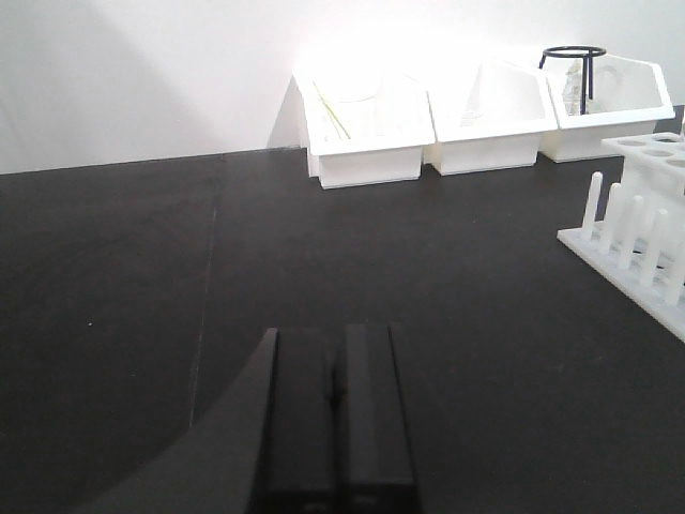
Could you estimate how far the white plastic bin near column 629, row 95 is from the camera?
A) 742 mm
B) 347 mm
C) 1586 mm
A) 742 mm
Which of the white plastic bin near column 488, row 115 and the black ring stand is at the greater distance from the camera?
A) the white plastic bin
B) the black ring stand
A) the white plastic bin
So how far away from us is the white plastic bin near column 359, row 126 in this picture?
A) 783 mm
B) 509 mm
A) 783 mm
